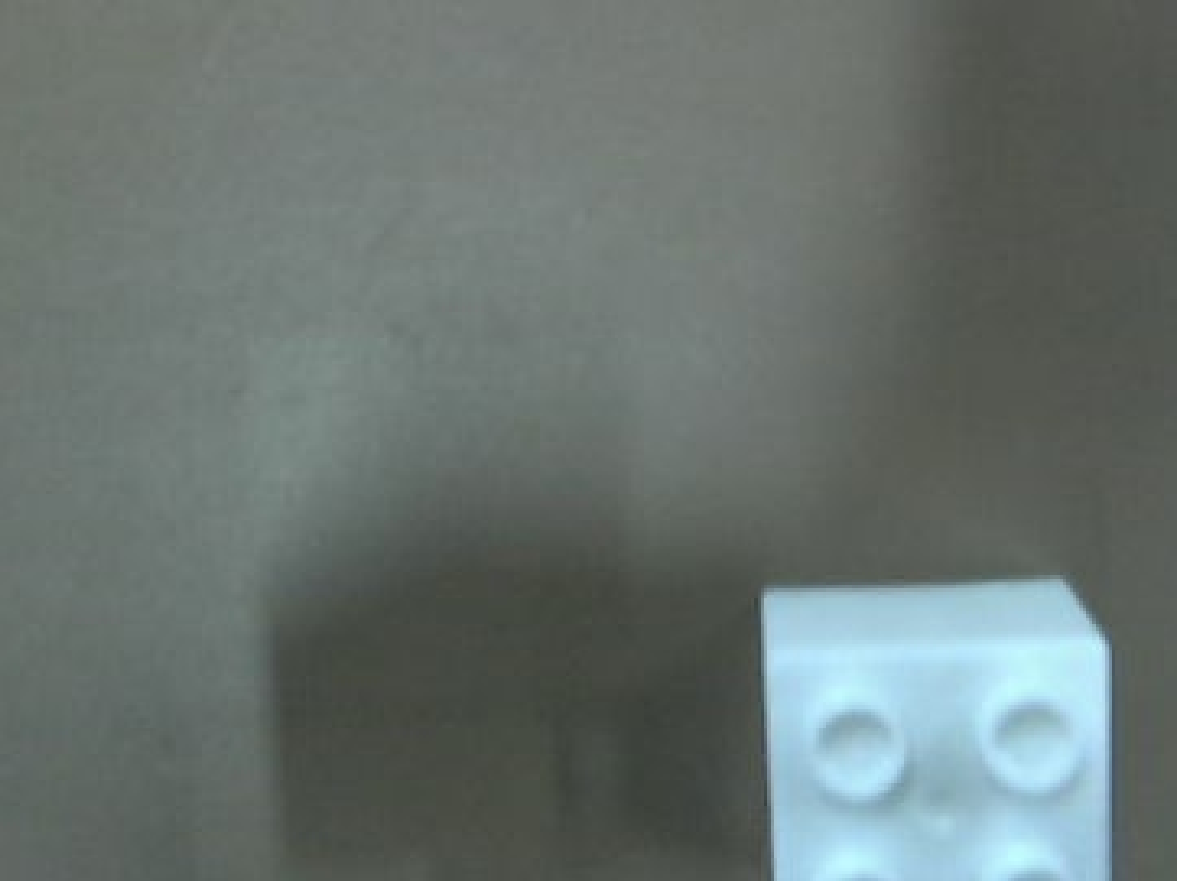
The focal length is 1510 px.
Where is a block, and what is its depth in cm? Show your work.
Location: (941, 781)
Opposite edges: (770, 786), (1111, 771)
Size in pixels = √((1111 − 770)² + (786 − 771)²) = 341 px
True size ≈ 3.3 cm
Distance = focal length × true size / size in pixels = 1510 × 3.3 / 341 = 14.6 cm
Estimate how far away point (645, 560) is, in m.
0.165
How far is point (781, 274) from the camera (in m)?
0.160
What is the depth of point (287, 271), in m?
0.160
